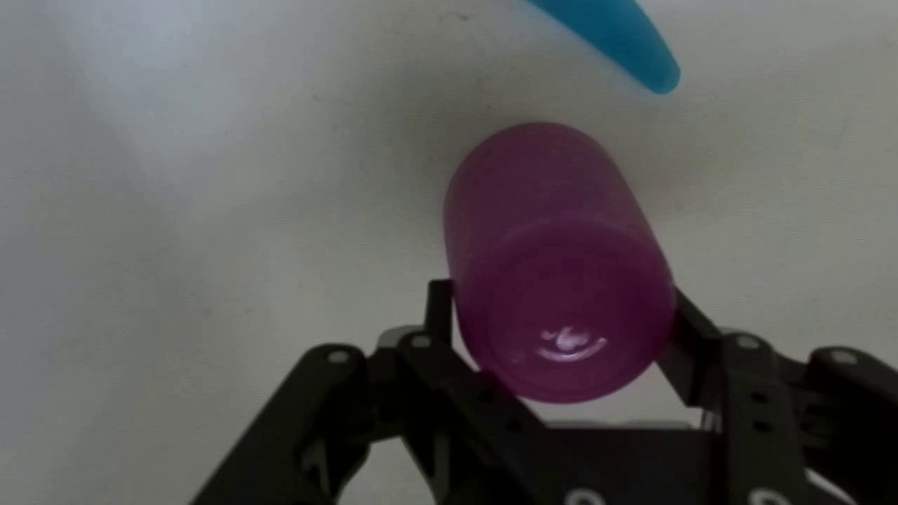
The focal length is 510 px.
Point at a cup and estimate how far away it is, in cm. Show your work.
Position in the image: (547, 176)
Edges: (457, 308), (645, 220)
Span in the image = √((645 - 457)² + (308 - 220)²) = 208 px
True span ≈ 5.8 cm
Depth = focal length · true span / span in the image = 510 · 5.8 / 208 = 14.2 cm
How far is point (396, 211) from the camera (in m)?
0.220
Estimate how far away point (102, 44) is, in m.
0.191
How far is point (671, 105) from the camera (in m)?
0.198
